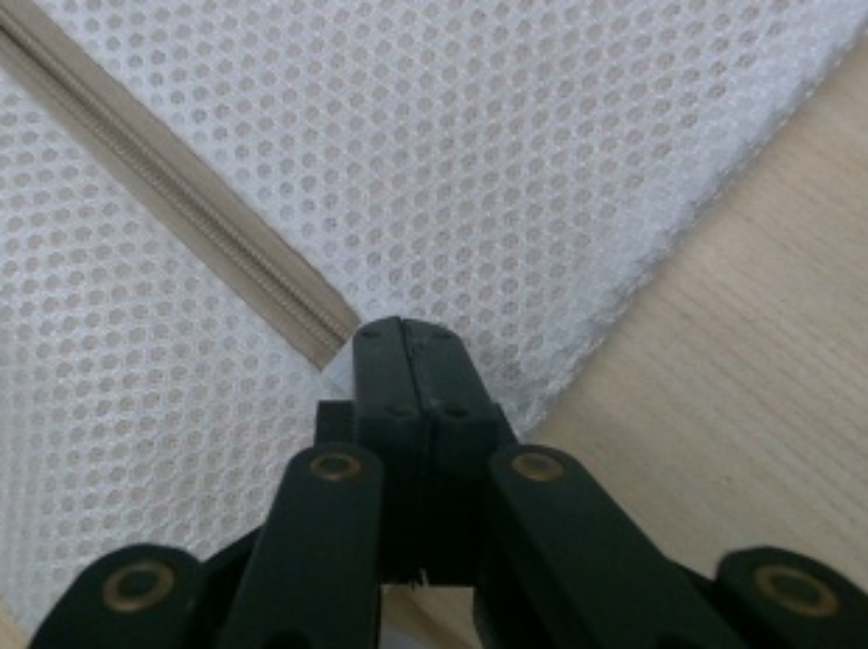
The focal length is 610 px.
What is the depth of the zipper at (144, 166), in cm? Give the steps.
Real span ≈ 1.4 cm
Opposite edges: (127, 186), (175, 135)
Apparent span = √((175 − 127)² + (186 − 135)²) = 70 px
Depth = focal length × real span / apparent span = 610 × 1.4 / 70 = 12.2 cm
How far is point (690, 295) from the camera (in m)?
0.107
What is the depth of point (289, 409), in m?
0.111
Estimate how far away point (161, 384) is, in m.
0.120
